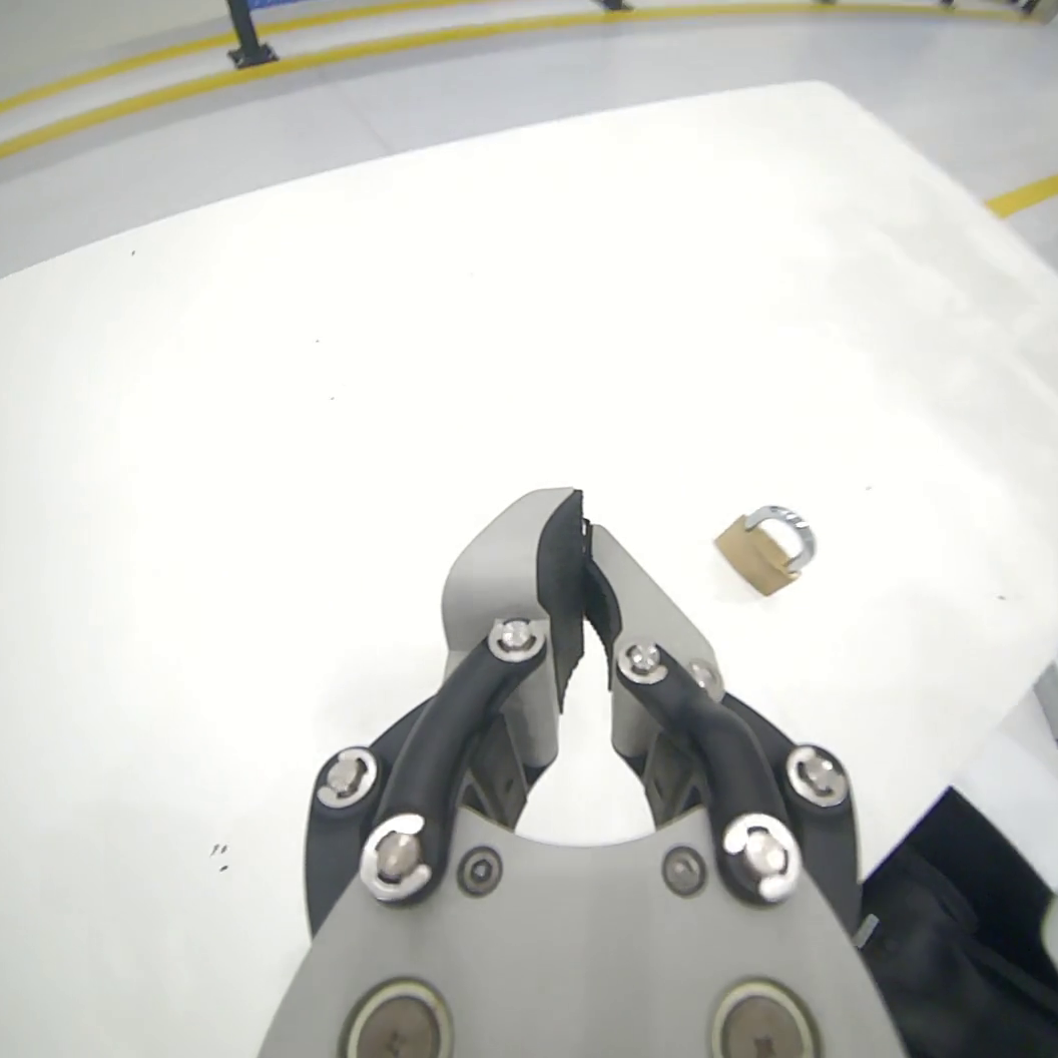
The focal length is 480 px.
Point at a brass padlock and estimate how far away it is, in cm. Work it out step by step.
Pixel: (755, 556)
Edge pixels: (743, 516), (798, 574)
Size in pixels = sqrt((798 - 743)^2 + (574 - 516)^2) = 80 px
Actual size: about 4.2 cm
Distance from the camera = focal length * actual size / size in pixels = 480 * 4.2 / 80 = 25.2 cm
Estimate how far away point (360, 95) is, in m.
1.362
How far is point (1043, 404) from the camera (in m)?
0.393
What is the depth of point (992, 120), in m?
2.104
